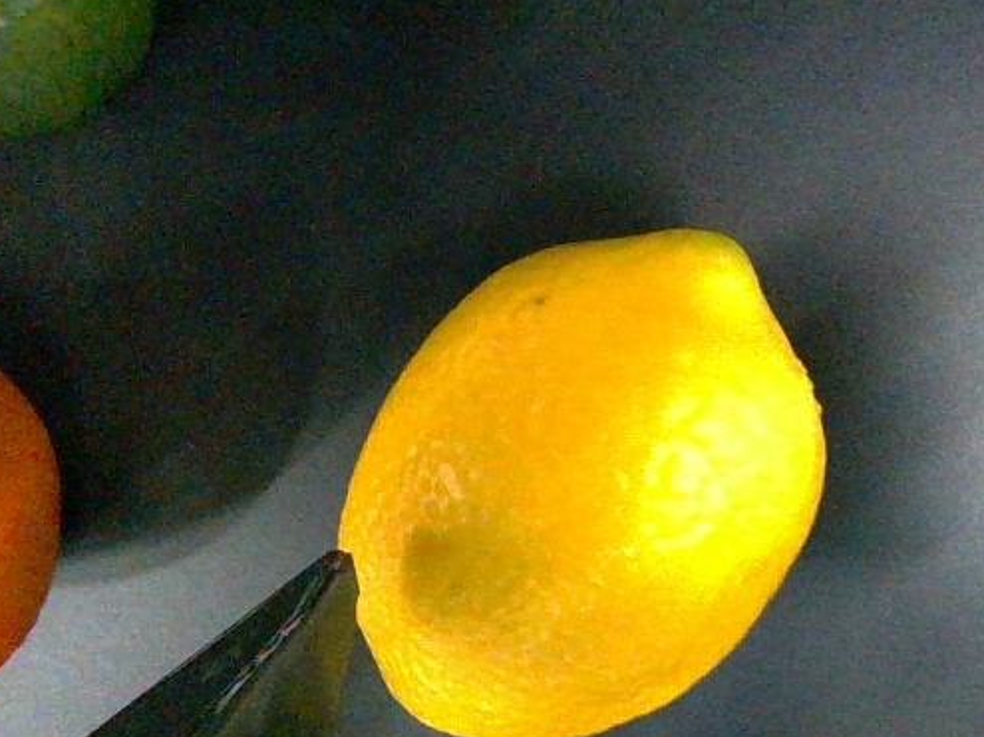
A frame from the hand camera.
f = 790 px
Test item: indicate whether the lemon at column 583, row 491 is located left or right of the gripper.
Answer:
left
